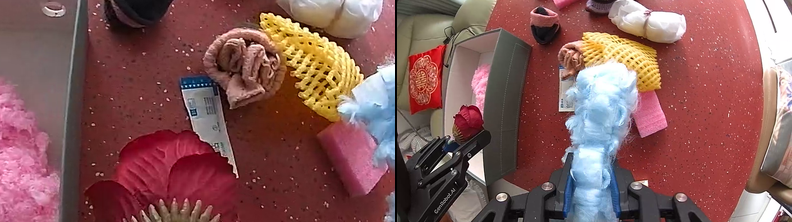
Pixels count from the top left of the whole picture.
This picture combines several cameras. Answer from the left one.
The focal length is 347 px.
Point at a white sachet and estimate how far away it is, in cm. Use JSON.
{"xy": [210, 117], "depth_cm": 27.4}
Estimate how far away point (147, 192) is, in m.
0.089
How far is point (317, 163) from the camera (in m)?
0.282
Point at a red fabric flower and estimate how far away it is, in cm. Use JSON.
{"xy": [165, 184], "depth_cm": 8.8}
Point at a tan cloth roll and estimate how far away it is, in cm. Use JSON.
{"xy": [243, 64], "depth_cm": 23.2}
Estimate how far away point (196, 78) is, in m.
0.278
